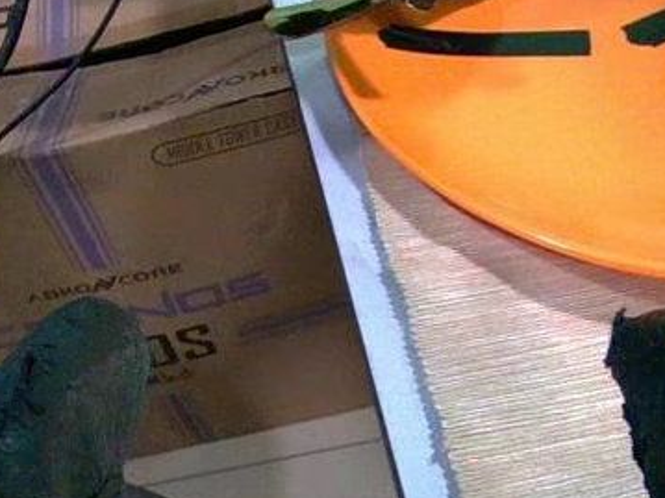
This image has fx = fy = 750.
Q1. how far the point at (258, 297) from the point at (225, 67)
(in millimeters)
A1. about 238 mm

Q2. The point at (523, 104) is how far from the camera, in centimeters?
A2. about 26.9 cm

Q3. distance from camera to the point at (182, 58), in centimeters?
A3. about 63.6 cm

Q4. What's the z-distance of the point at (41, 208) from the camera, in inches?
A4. about 24.9 in

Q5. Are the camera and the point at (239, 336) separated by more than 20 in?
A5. yes

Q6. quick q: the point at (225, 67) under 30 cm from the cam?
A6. no

